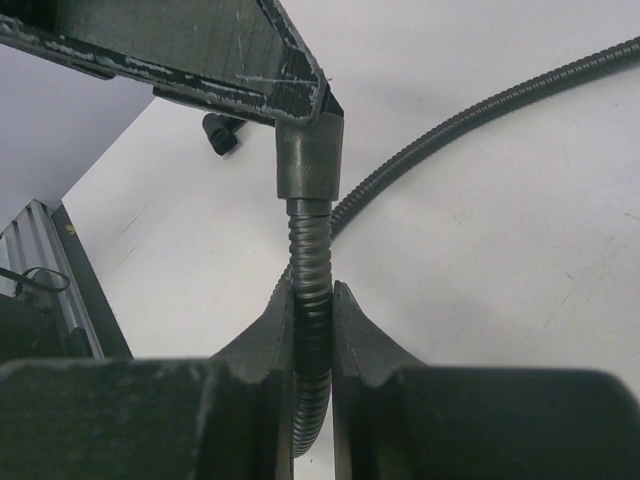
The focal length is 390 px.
Of the two, point (589, 197) and point (255, 268), the one nearest the camera is point (589, 197).
The distance between the lens and point (615, 278) is 18.2 cm.
Point (50, 312) is at a depth of 39.1 cm.
The actual distance between point (515, 304) and point (232, 171) is close to 28.0 cm.
Point (515, 304) sits deeper in the scene than point (331, 298), by 6.9 cm.
